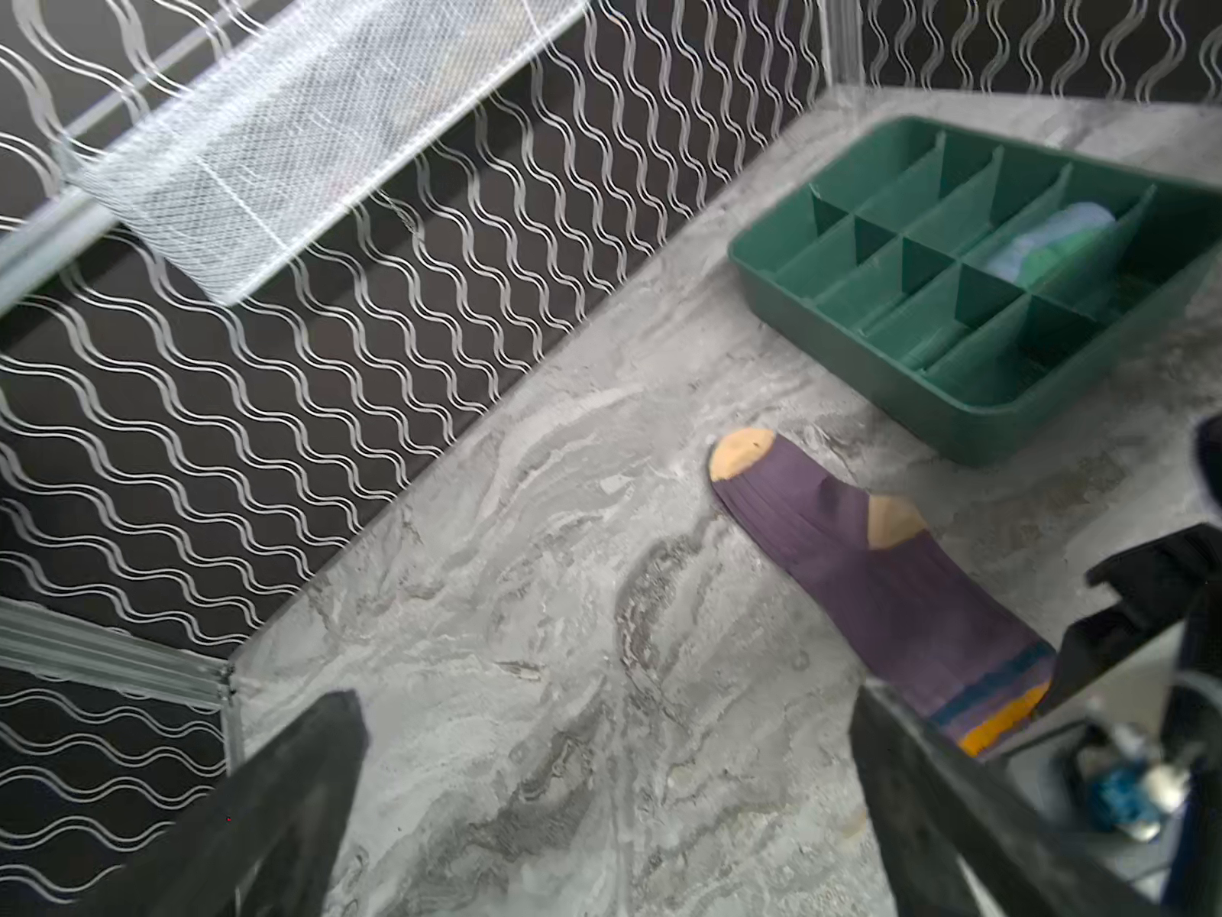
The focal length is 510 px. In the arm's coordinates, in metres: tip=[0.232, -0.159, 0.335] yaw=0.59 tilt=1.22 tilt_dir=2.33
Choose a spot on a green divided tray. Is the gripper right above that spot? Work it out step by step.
Green divided tray: at (970, 354)
Going straight down, the gripper lands at: (816, 857)
Gap right in the image ≈ 0.191 m
Gap up in the image ≈ 0.271 m
Image right, in the arm's axes = (cos(yaw), sin(yaw)) = (cos(0.59), sin(0.59)) = (0.831, 0.556)
Image up, in the arm's axes = (-sin(yaw), cos(yaw)) = (-0.556, 0.831)
Move = gap right × image right + gap up × image up = 0.191 × (0.831, 0.556) + 0.271 × (-0.556, 0.831) = (0.008, 0.331) m
Target = tip + move = (0.232, -0.159) + (0.008, 0.331) = (0.240, 0.172) m
Length of the move = √(0.008² + 0.331²) = 0.331 m
Lined up (within 0.02 m)? 0.331 ≥ 0.02, so no
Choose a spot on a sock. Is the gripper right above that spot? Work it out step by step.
Sock: at (929, 632)
Going straight down, the gripper lands at: (816, 857)
Gap right in the image ≈ 0.105 m
Gap up in the image ≈ 0.112 m
Image right, in the arm's axes = (cos(yaw), sin(yaw)) = (cos(0.59), sin(0.59)) = (0.831, 0.556)
Image up, in the arm's axes = (-sin(yaw), cos(yaw)) = (-0.556, 0.831)
Move = gap right × image right + gap up × image up = 0.105 × (0.831, 0.556) + 0.112 × (-0.556, 0.831) = (0.025, 0.151) m
Target = tip + move = (0.232, -0.159) + (0.025, 0.151) = (0.257, -0.008) m
Length of the move = √(0.025² + 0.151²) = 0.153 m
Lined up (within 0.02 m)? 0.153 ≥ 0.02, so no
